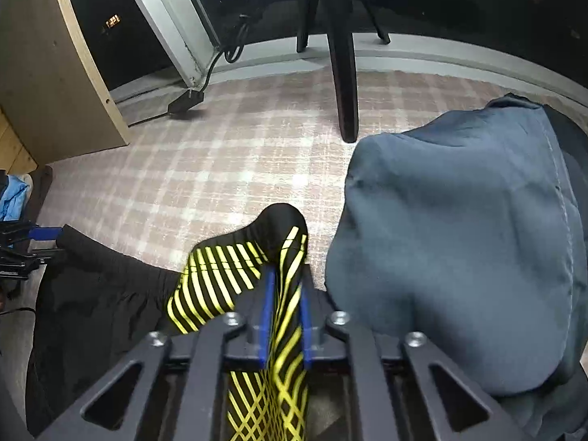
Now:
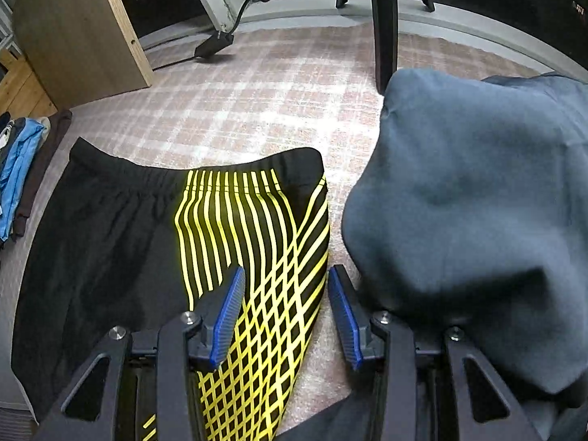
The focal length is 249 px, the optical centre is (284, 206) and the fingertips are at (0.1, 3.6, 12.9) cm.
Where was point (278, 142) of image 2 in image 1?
[259, 200]
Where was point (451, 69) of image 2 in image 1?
[408, 103]
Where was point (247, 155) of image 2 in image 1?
[233, 215]
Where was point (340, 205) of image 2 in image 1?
[320, 253]
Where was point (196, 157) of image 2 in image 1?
[186, 219]
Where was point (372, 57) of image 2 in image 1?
[334, 104]
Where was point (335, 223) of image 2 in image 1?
[318, 270]
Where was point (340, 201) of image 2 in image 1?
[320, 249]
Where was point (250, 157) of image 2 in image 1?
[235, 216]
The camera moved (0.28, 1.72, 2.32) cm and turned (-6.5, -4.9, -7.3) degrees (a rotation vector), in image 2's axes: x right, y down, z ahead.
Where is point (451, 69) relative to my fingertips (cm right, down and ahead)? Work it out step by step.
Same point in image 1: (408, 103)
Lens distortion: too large to triangulate
Depth by eye ≈ 15.8 cm
Right of the camera ≈ 14.7 cm
Down from the camera ≈ -12.0 cm
Offset = (right, down, depth) − fingertips = (14.7, -12.0, 15.8) − (0.1, 3.6, 12.9) = (14.6, -15.6, 2.9) cm
Between the fingers? no
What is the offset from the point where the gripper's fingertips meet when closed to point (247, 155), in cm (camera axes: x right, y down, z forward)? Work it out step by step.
Same point in image 1: (233, 215)
Lens distortion: small
Corrected for the turn = (233, 215) rotated by (6.5, 4.9, 7.3) degrees = (256, 182)
Disparity in y = 182 − 155 = 27 px
Pixels from centre = 182 − 206 = -24 px
Depth = (focal length × move down − pixels from centre × move ahead) ÷ disparity = (249 × 1.72 − (-24) × 2.32) ÷ 27 = (428.28 − (-55.68)) ÷ 27 = 483.96 ÷ 27 = 17.9 cm
Right of the camera = (x − centre x) × depth ÷ focal length = (247 − 284) × 17.9 ÷ 249 = -2.7 cm
Down from the camera = (y − centre y) × depth ÷ focal length = (155 − 206) × 17.9 ÷ 249 = -3.7 cm
Offset = (right, down, depth) − fingertips = (-2.7, -3.7, 17.9) − (0.1, 3.6, 12.9) = (-2.8, -7.3, 5.0) cm
Between the fingers? no
